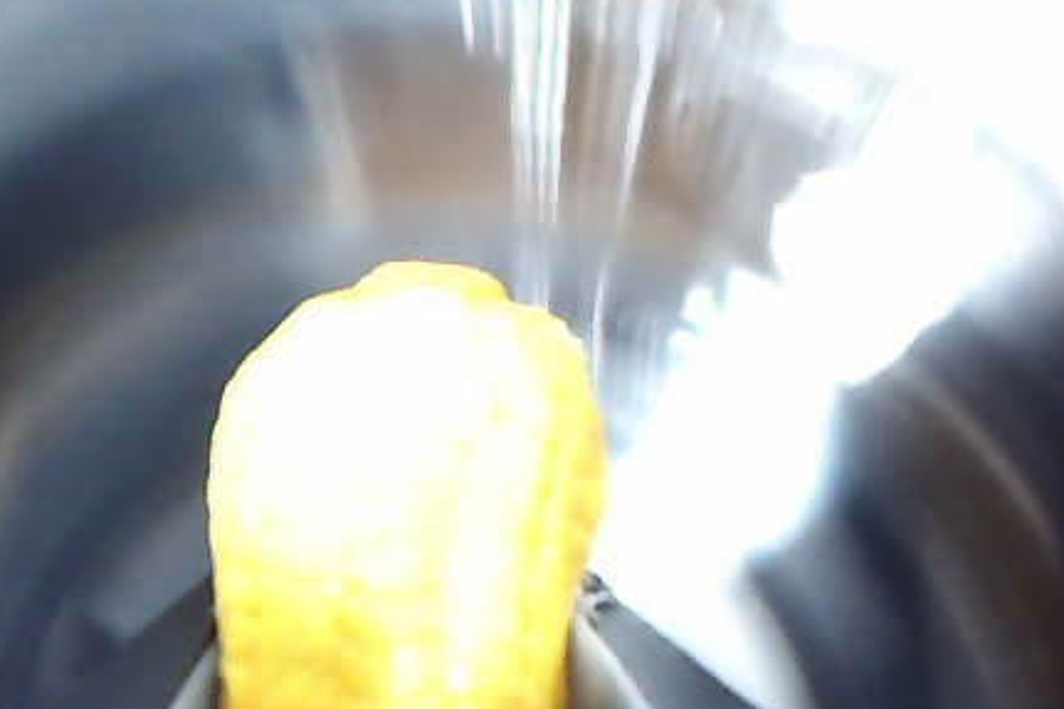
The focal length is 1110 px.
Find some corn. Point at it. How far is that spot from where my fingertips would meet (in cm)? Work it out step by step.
Where the fingertips would meet: at (398, 591), depth: about 13.4 cm
Corn: at (406, 604), depth: about 9.4 cm
Forward = object depth - fingertip depth = 9.4 - 13.4 = -4.0 cm
Right of the fingertips: about 0.1 cm
Down from the fingertips: about -0.7 cm
Straight-line distance = sqrt(forward^2 + right^2 + down^2) = sqrt((-4.0)^2 + 0.1^2 + (-0.7)^2) = 4.1 cm
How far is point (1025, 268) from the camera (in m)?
0.144
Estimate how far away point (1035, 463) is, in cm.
15.3
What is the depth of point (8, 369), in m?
0.185
